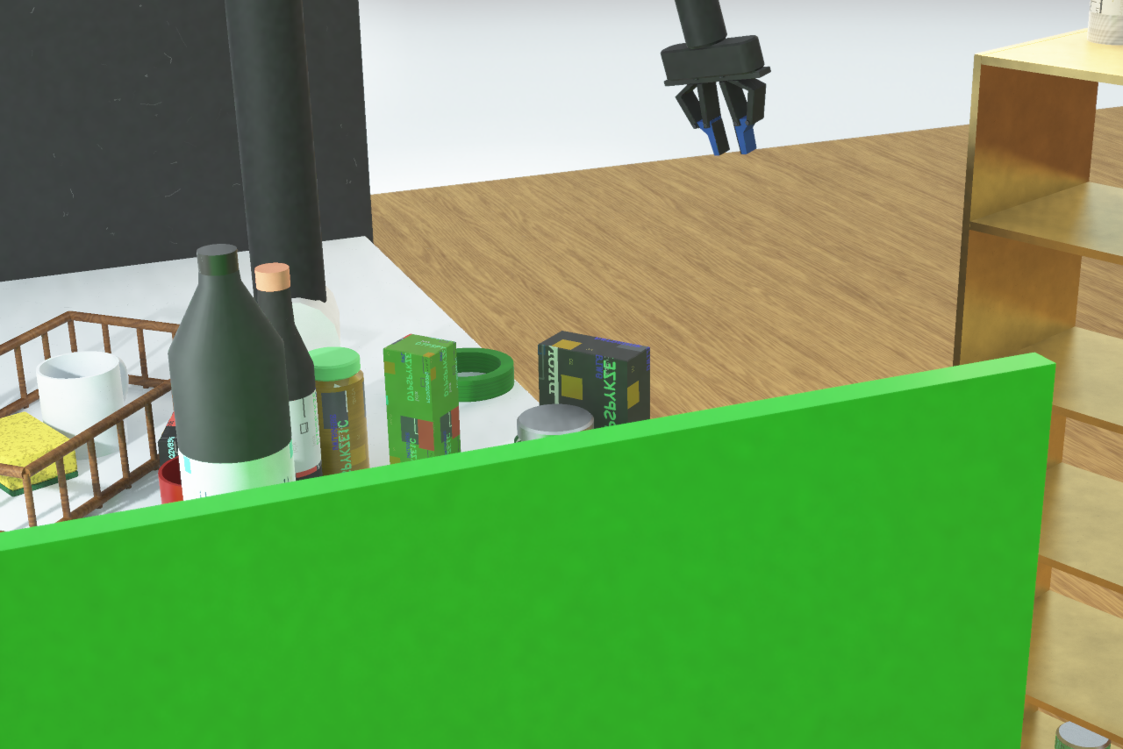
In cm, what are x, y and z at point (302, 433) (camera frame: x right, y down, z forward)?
(-23.4, 5.3, 151.6)

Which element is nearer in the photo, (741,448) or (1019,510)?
(741,448)

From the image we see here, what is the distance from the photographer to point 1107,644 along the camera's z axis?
2584 mm

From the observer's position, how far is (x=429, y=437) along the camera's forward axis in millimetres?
1368

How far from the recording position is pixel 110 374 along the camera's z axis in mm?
1666

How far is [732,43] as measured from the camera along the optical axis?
159.7 cm

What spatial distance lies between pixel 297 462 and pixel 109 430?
26.4 centimetres

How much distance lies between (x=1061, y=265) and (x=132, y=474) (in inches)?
58.56

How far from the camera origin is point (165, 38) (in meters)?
2.200

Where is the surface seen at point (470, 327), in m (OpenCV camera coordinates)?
(-0.255, -0.132, 4.721)

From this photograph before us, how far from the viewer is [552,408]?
1404 mm

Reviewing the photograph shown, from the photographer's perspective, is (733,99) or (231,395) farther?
(733,99)

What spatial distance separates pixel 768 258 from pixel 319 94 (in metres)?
3.132

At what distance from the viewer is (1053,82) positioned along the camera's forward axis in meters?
2.367

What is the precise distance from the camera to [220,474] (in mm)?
1280

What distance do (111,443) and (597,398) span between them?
0.545 metres
